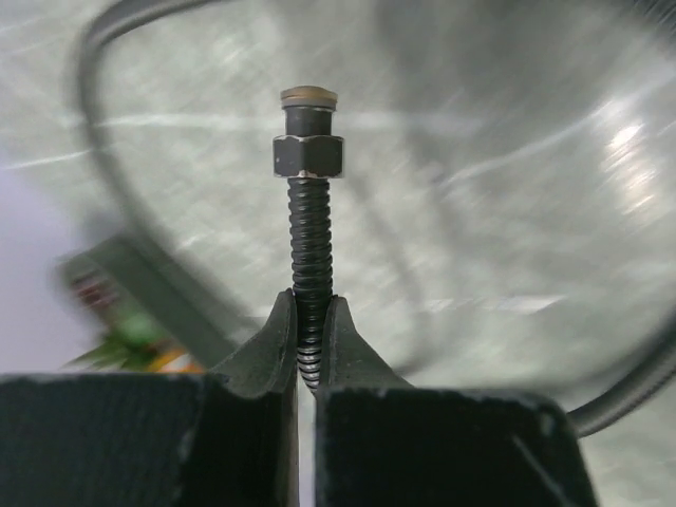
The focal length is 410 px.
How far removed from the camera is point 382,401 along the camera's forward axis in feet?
0.108

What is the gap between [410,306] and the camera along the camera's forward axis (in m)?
0.273

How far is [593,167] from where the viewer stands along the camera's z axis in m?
0.155

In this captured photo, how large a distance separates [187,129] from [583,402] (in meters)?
0.305

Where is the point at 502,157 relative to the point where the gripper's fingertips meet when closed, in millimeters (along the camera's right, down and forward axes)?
(75, -59, 23)

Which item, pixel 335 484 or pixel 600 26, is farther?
pixel 600 26

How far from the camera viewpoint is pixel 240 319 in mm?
453

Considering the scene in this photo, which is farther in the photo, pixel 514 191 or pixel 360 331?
pixel 360 331

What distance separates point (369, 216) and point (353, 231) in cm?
2.1

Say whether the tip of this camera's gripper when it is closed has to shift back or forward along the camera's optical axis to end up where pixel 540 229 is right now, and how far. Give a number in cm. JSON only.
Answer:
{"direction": "forward", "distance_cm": 3.5}

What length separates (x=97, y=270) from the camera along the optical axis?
1.368ft

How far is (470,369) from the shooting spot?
28.2cm

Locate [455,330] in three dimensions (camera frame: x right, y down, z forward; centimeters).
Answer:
(7.6, 4.7, 26.3)

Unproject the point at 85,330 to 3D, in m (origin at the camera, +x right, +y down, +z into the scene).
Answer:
(-0.379, 0.111, 0.618)

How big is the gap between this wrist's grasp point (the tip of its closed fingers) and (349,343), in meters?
0.052

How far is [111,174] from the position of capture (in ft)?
1.296

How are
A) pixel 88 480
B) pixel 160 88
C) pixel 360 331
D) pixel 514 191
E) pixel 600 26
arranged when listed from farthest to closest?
1. pixel 360 331
2. pixel 160 88
3. pixel 514 191
4. pixel 600 26
5. pixel 88 480

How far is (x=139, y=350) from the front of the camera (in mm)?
495

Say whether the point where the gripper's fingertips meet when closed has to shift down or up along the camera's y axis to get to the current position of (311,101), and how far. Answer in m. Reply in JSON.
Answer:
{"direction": "up", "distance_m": 0.062}

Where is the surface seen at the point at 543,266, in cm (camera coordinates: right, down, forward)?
(9.9, 0.5, 19.6)

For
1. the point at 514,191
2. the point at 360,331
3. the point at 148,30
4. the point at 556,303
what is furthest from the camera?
the point at 360,331

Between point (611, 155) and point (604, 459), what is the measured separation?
220 millimetres

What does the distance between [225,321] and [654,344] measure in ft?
1.324

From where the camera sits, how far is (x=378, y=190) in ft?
0.727

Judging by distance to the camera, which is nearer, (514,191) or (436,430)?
(436,430)

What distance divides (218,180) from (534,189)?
212 mm

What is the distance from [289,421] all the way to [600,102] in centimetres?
14.7
